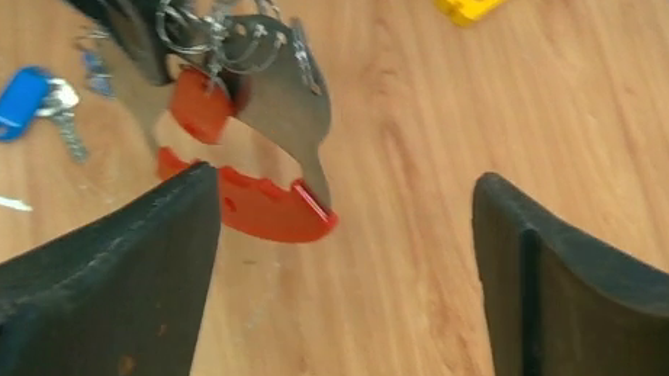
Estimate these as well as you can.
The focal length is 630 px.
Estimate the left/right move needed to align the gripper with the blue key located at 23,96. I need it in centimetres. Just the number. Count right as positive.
-19.4
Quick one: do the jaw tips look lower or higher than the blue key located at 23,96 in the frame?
Lower.
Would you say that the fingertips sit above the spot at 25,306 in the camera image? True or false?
True.
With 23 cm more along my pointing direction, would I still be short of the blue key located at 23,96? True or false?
False.
